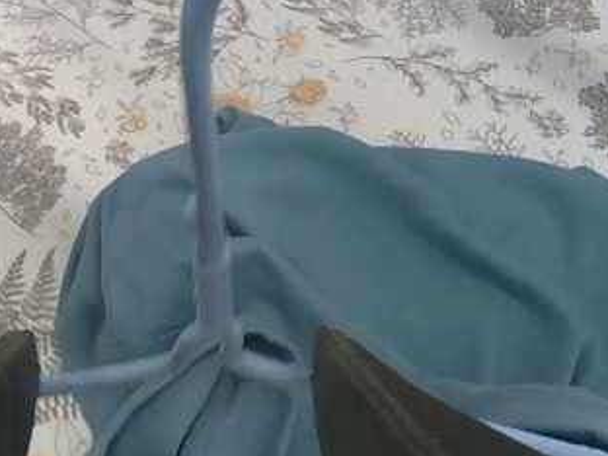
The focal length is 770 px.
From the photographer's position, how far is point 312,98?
464mm

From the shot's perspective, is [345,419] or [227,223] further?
[227,223]

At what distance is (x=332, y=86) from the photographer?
1.532 ft

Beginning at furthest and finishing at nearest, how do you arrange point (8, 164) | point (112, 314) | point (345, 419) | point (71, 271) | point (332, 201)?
point (8, 164), point (332, 201), point (71, 271), point (112, 314), point (345, 419)

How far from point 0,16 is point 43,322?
221 mm

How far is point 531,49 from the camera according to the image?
1.552ft

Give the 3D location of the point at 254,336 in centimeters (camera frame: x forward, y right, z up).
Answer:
(37.8, -2.5, -5.3)

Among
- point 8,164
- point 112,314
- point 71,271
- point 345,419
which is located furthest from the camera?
point 8,164

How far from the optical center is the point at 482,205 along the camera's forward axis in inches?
16.52

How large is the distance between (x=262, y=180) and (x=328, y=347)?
268 millimetres

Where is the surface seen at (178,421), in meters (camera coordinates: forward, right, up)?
(0.346, -0.058, -0.089)

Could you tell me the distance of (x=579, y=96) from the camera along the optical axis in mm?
460

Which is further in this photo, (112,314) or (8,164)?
(8,164)

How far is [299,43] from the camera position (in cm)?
47.9

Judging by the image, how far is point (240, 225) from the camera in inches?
15.36

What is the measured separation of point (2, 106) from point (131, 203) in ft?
0.537

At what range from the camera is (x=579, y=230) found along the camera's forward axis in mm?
408

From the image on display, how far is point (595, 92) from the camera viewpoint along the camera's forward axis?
0.461 meters

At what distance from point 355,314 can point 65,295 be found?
14.6cm

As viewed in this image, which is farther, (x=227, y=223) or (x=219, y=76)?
(x=219, y=76)

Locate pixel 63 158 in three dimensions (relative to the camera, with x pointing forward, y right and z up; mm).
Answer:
(453, -146, 42)

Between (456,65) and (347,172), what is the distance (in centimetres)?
11.5

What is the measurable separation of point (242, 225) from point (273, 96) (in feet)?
0.357
